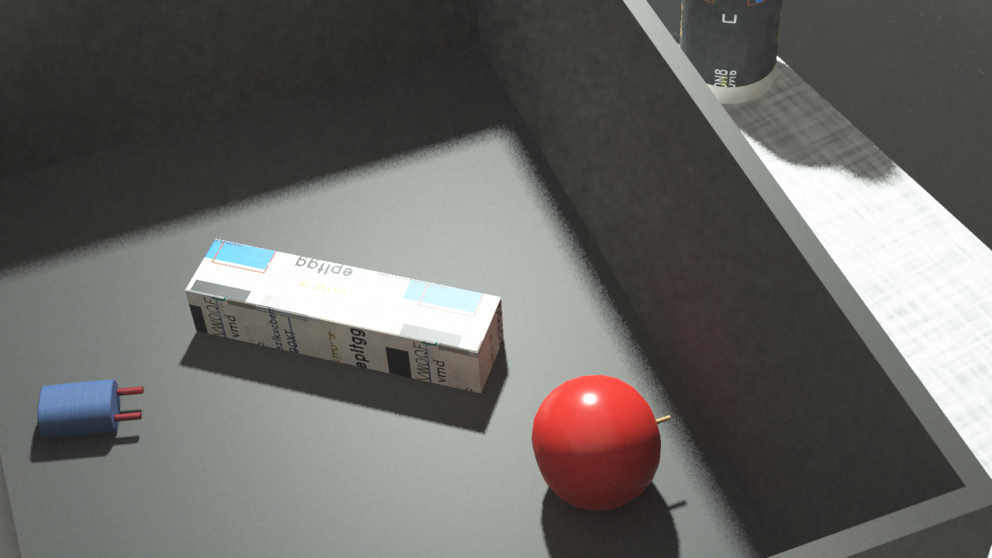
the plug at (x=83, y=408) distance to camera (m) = 0.926
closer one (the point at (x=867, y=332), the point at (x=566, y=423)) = point at (x=867, y=332)
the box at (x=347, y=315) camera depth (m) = 0.942
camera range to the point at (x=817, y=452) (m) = 0.767
